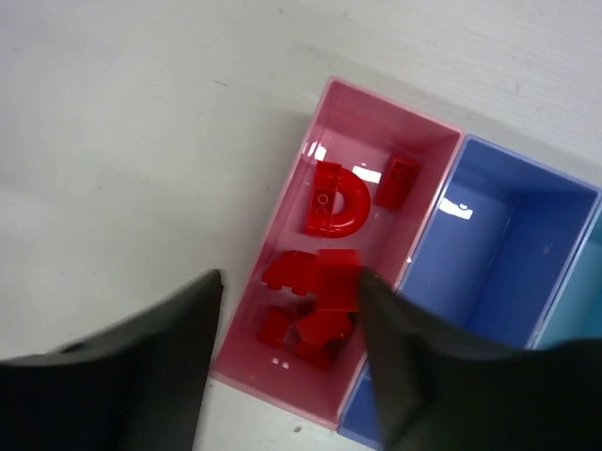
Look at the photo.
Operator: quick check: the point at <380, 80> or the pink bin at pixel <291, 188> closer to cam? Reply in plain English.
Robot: The pink bin at pixel <291, 188> is closer to the camera.
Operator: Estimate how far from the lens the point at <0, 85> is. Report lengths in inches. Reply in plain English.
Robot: Maybe 10 inches.
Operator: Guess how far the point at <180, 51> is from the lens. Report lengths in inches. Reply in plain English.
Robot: Estimated at 10 inches.
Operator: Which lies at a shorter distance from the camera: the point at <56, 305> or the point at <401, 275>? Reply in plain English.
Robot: That would be the point at <401, 275>.
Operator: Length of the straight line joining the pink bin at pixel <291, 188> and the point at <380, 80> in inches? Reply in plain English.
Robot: It's about 4 inches.
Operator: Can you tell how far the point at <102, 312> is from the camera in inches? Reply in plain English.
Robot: Depth: 11 inches.
